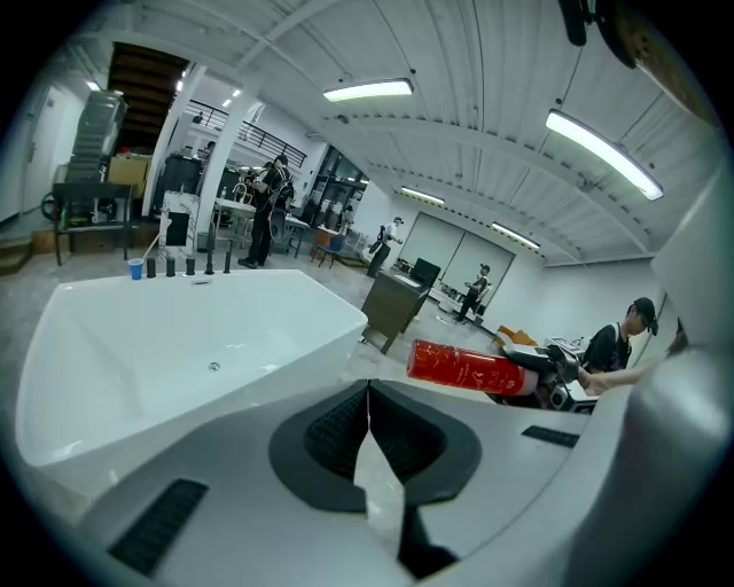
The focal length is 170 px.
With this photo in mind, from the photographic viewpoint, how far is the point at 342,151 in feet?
10.722

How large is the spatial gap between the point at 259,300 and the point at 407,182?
441.0cm

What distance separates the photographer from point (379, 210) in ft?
16.201

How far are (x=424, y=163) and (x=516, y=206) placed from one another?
2.026 meters

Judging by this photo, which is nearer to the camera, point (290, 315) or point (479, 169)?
point (290, 315)

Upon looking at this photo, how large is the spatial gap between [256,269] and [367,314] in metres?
1.131

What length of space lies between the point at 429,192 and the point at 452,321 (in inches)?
133.02

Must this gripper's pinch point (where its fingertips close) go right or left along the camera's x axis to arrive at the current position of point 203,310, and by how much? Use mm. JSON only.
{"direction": "left", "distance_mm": 862}

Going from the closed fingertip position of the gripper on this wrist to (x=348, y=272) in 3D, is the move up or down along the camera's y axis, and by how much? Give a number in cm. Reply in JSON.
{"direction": "up", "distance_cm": 67.5}

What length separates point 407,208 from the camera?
4770 millimetres

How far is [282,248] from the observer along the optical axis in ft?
11.244

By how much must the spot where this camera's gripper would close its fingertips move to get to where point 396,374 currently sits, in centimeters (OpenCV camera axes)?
(29.3, 67.5, 145.1)

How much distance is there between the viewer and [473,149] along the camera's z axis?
1.811m

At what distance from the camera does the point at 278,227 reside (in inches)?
90.44

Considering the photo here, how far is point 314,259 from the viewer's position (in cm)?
397.6

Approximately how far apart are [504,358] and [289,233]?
3976 mm

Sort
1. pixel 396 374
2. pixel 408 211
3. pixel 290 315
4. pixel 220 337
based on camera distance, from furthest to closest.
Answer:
pixel 408 211
pixel 396 374
pixel 290 315
pixel 220 337

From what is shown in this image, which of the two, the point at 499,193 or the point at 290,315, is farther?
the point at 499,193

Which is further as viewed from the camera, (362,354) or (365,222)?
(365,222)

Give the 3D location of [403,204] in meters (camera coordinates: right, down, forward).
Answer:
(1.157, -2.804, 4.789)

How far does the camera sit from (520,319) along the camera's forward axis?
12.930ft

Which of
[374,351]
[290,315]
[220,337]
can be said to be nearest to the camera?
[220,337]

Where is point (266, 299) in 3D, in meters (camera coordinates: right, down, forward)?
(-0.653, 0.013, 1.073)

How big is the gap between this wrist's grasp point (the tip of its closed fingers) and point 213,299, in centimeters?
105.0

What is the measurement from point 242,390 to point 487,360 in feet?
1.833

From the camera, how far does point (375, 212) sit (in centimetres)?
497.7

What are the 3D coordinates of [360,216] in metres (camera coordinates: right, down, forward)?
(-0.120, -2.550, 5.112)
